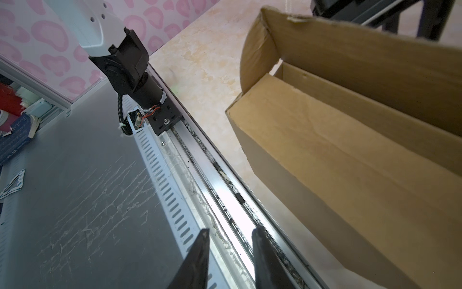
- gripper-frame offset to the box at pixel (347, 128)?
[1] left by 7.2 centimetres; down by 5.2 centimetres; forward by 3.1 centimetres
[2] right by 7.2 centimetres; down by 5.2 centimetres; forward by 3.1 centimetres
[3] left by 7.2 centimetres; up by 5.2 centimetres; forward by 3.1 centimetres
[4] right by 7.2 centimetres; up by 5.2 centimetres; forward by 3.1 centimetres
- 4
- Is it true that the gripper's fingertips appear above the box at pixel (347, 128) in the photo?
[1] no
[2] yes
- 1
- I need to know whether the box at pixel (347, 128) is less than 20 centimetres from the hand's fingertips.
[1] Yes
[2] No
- 1
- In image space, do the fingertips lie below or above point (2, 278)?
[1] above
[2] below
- 1
